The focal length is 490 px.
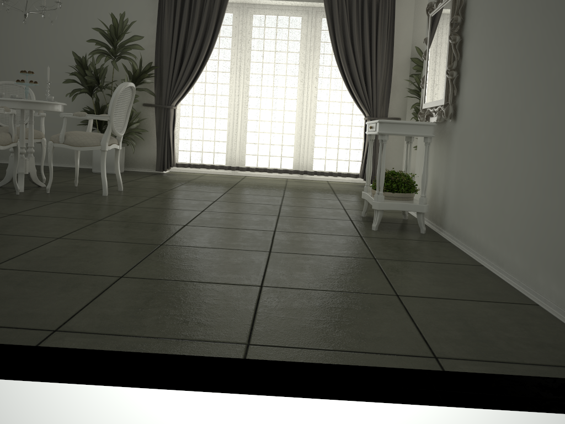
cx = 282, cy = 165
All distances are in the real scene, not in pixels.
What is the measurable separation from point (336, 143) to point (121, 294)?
5162 millimetres

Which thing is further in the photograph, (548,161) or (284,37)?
(284,37)

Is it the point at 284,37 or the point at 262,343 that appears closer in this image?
the point at 262,343

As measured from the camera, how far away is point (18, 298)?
71.1 inches

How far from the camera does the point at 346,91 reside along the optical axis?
6748 mm

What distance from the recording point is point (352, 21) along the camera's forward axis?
6533 millimetres

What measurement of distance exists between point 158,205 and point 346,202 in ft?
6.20

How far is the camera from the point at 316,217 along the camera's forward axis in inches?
156

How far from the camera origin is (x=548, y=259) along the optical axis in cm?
208

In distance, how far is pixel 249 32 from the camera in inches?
266

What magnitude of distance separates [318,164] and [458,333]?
5.18m

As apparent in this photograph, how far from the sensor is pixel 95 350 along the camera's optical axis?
164cm

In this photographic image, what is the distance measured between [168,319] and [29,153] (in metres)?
3.65

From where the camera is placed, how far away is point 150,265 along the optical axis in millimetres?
2322

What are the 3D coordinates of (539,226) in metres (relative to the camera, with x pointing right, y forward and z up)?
(1.15, 2.17, -0.27)

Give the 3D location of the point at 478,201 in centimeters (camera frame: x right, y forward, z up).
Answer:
(117, 291, -21)

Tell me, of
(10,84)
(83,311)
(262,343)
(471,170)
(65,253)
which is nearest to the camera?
(262,343)

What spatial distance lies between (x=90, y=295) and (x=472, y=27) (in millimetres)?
2774

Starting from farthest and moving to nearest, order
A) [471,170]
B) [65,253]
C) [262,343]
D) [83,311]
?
[471,170] > [65,253] > [83,311] > [262,343]

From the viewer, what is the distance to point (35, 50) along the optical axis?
22.8 ft

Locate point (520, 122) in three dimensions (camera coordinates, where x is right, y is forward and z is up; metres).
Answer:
(1.18, 2.42, 0.22)

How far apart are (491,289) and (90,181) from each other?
452 centimetres

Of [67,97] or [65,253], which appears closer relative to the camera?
[65,253]
